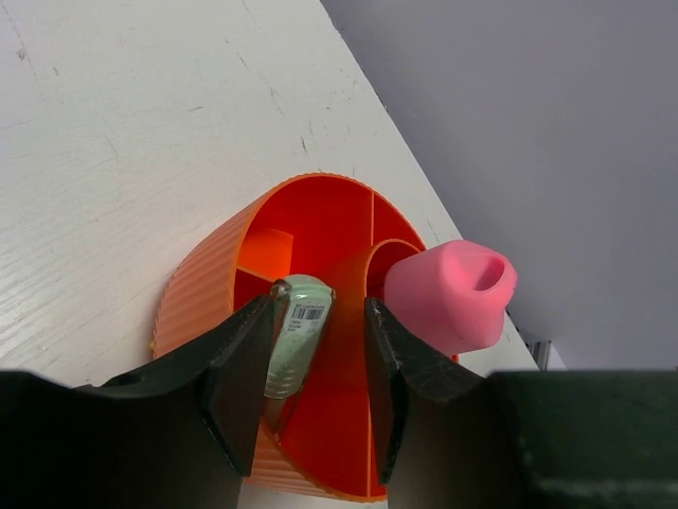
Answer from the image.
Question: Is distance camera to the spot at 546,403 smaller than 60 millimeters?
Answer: yes

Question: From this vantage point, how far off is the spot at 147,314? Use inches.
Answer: The depth of the spot at 147,314 is 8.5 inches.

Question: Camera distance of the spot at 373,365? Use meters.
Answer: The z-distance from the camera to the spot at 373,365 is 0.119 meters.

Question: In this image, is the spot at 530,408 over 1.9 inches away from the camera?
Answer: no

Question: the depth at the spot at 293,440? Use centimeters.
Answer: Relative to the camera, the spot at 293,440 sits at a depth of 19.7 centimeters.

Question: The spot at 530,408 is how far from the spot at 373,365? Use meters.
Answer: The distance from the spot at 373,365 to the spot at 530,408 is 0.087 meters.

